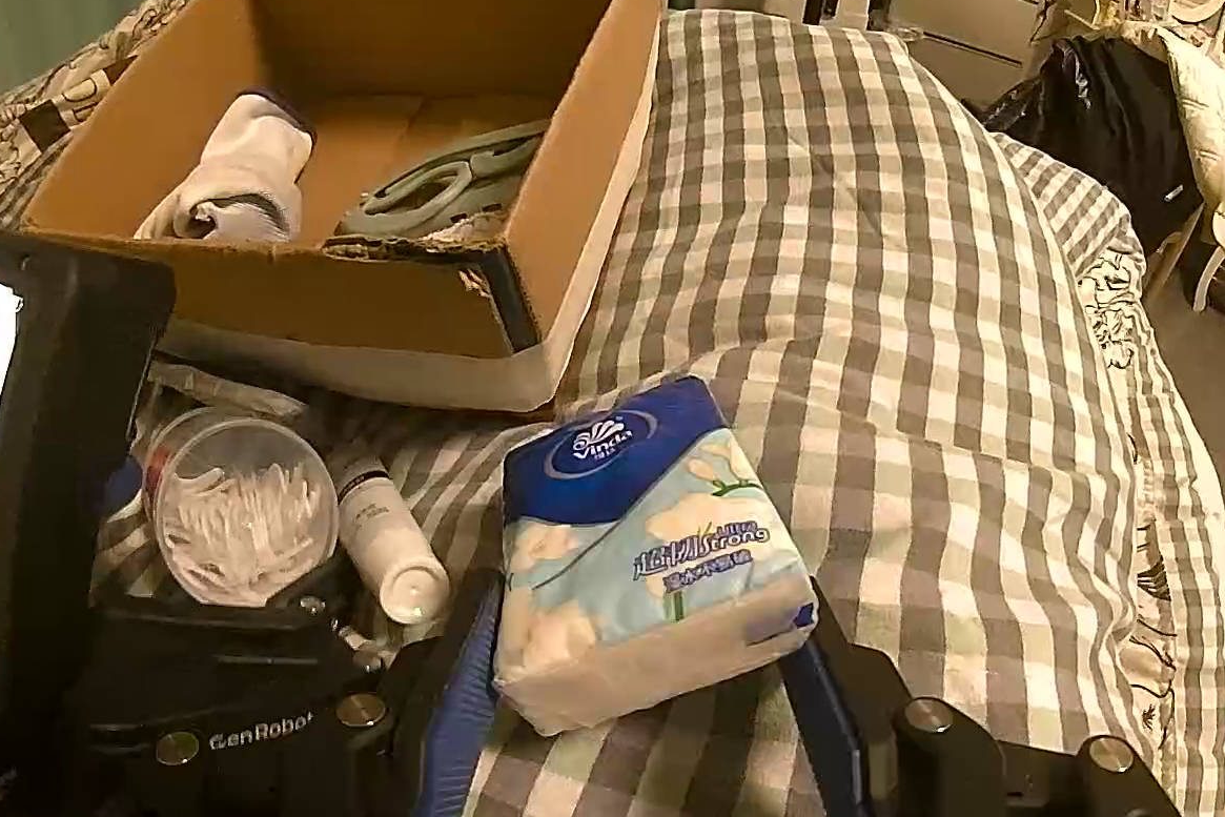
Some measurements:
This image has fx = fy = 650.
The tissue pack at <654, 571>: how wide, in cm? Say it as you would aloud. five centimetres
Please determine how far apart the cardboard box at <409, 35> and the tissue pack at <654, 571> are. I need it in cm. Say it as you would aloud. thirty centimetres
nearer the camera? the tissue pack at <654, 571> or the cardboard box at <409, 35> the tissue pack
